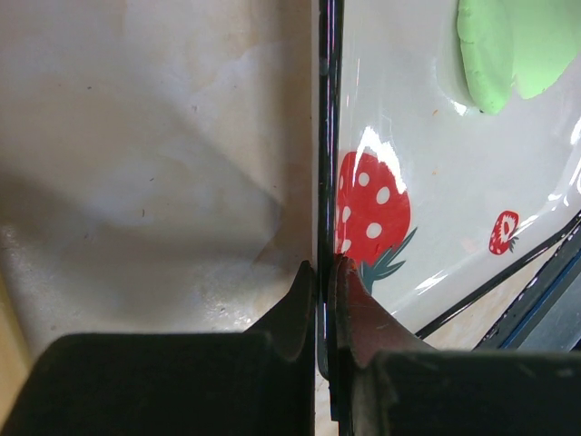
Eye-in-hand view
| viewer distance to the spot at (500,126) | 0.18 metres. |
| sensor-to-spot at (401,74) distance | 0.13 metres. |
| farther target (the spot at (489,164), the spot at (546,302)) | The spot at (546,302). |
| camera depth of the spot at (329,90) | 0.11 metres. |
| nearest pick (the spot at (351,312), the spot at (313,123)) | The spot at (351,312). |
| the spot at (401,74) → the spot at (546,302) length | 0.40 metres. |
